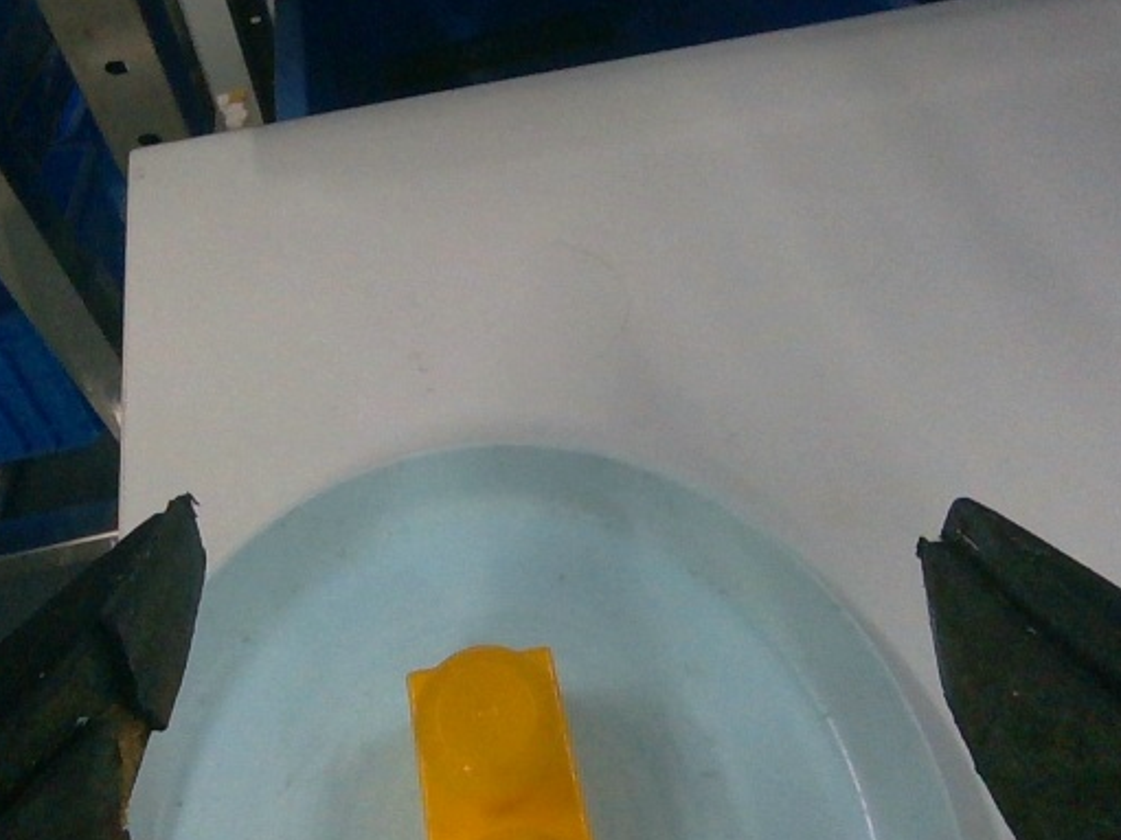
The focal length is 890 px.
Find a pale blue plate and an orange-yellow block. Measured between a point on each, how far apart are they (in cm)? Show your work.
Pale blue plate: pixel (727, 569), depth ~ 21.9 cm
Orange-yellow block: pixel (501, 755), depth ~ 15.1 cm
Offset across the image ~ 6.0 cm
Depth offset = 21.9 - 15.1 = 6.8 cm
Total distance = sqrt(offset across the image**2 + depth offset**2) = sqrt(6.0**2 + 6.8**2) = 9.1 cm
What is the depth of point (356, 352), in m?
0.285
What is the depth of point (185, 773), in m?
0.204
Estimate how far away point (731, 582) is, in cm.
21.8
